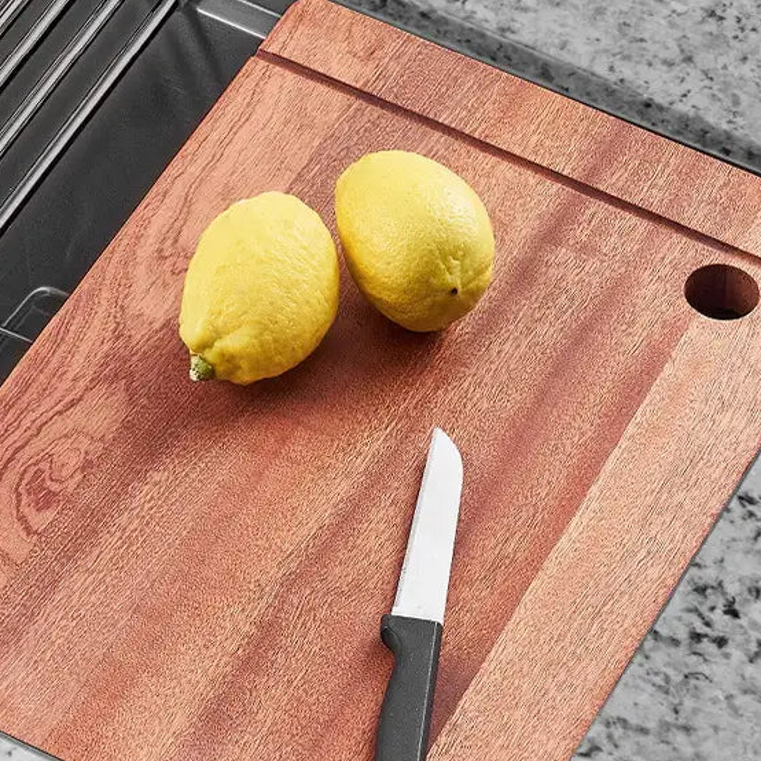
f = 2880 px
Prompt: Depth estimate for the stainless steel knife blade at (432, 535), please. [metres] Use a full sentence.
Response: In camera coordinates, the stainless steel knife blade at (432, 535) has a depth of 1.34 m.

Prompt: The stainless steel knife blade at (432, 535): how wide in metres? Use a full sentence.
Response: The width across the stainless steel knife blade at (432, 535) works out to 0.02 m.

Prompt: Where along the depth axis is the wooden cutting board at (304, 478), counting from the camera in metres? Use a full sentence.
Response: Measured from the camera, the wooden cutting board at (304, 478) is 1.37 m away.

